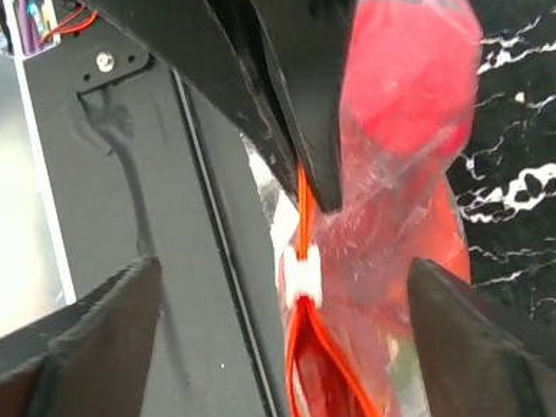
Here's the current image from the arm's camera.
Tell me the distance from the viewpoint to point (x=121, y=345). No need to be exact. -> approx. 0.12 m
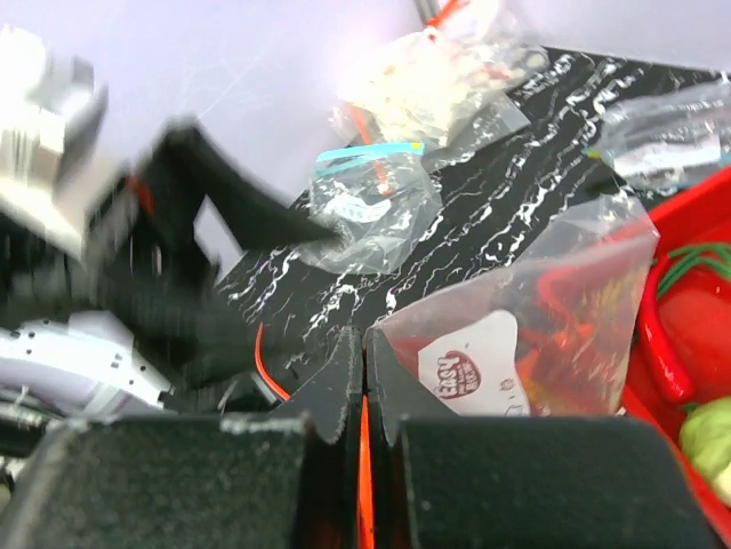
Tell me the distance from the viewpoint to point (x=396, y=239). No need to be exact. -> approx. 0.69 m
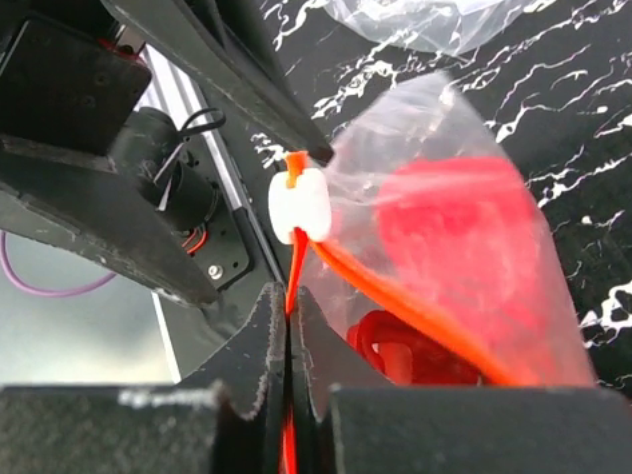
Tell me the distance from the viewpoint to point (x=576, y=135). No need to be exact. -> approx. 0.40 m
